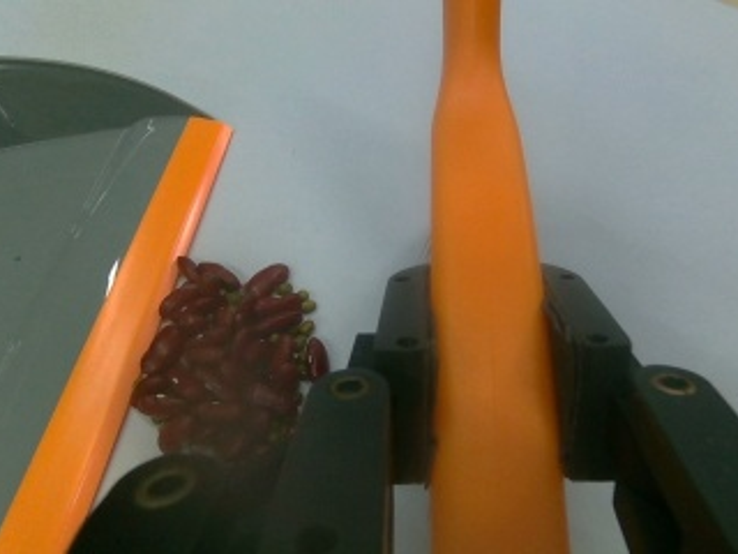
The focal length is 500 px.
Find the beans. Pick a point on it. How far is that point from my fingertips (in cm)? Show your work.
Where the fingertips would meet: pixel (474, 305), depth ≈ 11.2 cm
Beans: pixel (231, 347), depth ≈ 15.1 cm
Ahead = object depth - fingertip depth = 15.1 - 11.2 = 3.9 cm
Right of the fingertips ≈ -7.0 cm
Down from the fingertips ≈ 1.5 cm
Distance = sqrt(ahead^2 + right^2 + down^2) = sqrt(3.9^2 + (-7.0)^2 + 1.5^2) = 8.2 cm
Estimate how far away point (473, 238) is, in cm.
10.5
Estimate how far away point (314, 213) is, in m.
0.189
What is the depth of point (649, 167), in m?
0.207
